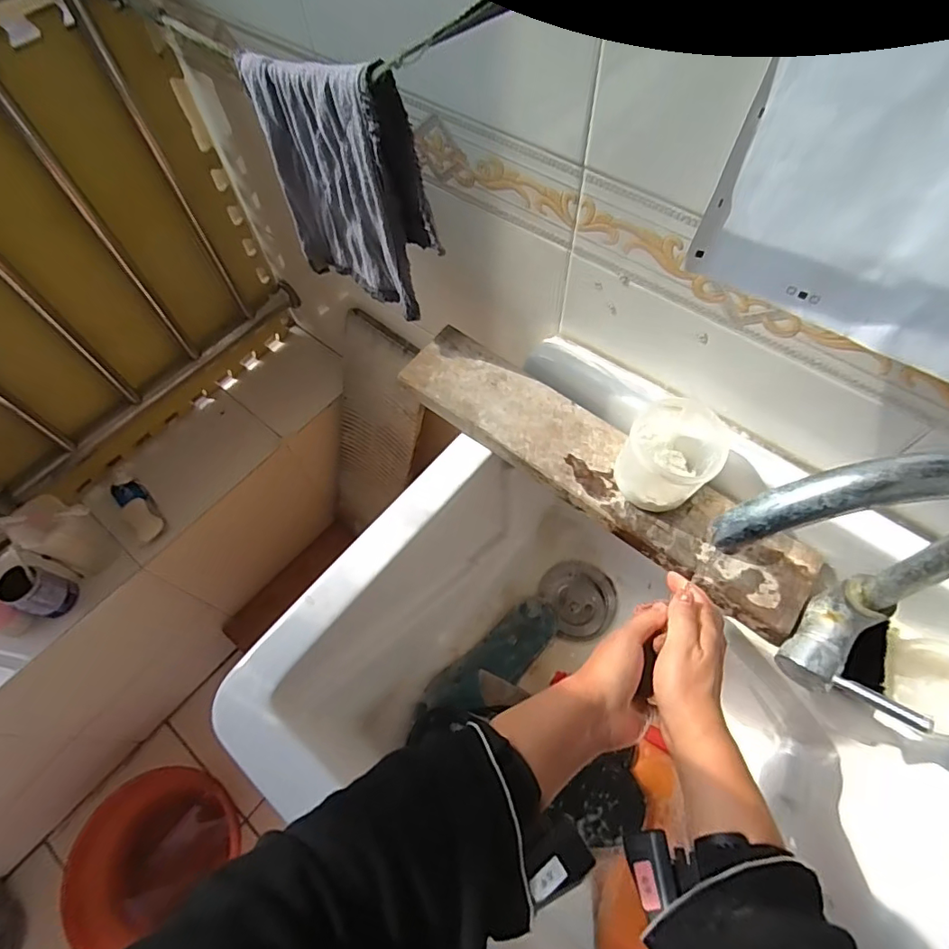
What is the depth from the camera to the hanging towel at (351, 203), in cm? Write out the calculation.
Opposite edges: (313, 62), (406, 320)
Actual size parallel to the image plane ≈ 27.1 cm
Size in pixels = √((406 − 313)² + (320 − 62)²) = 274 px
Focal length ≈ 520 px
Distance = focal length × actual size ÷ size in pixels = 520 × 27.1 ÷ 274 = 51.4 cm
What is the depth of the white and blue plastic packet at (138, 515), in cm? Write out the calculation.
Opposite edges: (120, 479), (155, 540)
Actual size parallel to the image plane ≈ 12.5 cm
Size in pixels = √((155 − 120)² + (540 − 479)²) = 70 px
Distance = focal length × actual size ÷ size in pixels = 520 × 12.5 ÷ 70 = 92.9 cm
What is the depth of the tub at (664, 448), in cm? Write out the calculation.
Opposite edges: (624, 499), (712, 411)
Actual size parallel to the image plane ≈ 12.2 cm
Size in pixels = √((712 − 624)² + (499 − 411)²) = 124 px
Distance = focal length × actual size ÷ size in pixels = 520 × 12.2 ÷ 124 = 51.2 cm
